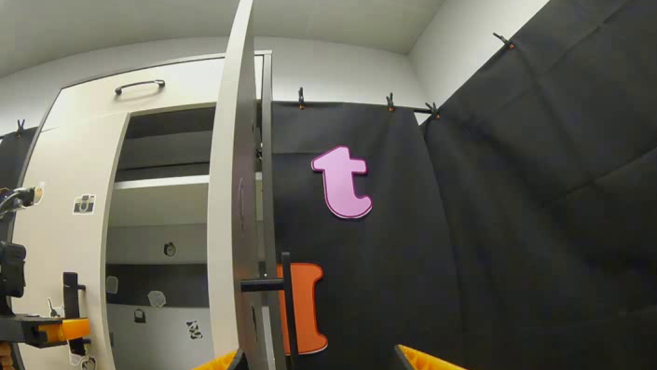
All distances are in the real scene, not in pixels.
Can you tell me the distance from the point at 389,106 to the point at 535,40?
0.699m

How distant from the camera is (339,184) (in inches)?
39.32

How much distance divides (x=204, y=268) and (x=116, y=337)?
34.6 cm

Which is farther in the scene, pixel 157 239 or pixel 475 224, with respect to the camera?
pixel 475 224

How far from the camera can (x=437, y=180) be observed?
114.7 cm

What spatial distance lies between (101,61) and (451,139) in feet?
7.625

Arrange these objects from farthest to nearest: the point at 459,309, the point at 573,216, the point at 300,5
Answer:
the point at 300,5, the point at 459,309, the point at 573,216

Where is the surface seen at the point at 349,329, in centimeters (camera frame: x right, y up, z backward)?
(6.5, -47.9, -78.8)

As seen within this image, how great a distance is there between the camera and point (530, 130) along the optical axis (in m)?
0.703

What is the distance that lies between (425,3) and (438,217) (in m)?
1.712

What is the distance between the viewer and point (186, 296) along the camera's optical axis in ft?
2.087

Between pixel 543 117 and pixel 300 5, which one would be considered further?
pixel 300 5

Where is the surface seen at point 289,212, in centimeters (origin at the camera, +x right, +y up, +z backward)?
(-12.3, -9.9, -93.3)

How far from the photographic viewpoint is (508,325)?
0.675 meters

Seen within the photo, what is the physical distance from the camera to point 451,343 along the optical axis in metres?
0.808

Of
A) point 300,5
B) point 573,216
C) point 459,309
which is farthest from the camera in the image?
point 300,5

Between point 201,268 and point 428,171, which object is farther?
point 428,171

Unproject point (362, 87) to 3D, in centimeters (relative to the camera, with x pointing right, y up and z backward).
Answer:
(23.0, 73.7, -188.4)

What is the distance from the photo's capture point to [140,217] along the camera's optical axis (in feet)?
2.005

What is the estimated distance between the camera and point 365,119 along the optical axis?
3.818 feet

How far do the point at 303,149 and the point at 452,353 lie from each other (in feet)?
3.140

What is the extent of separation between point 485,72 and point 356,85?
1102mm

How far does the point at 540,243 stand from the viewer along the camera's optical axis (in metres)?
0.646
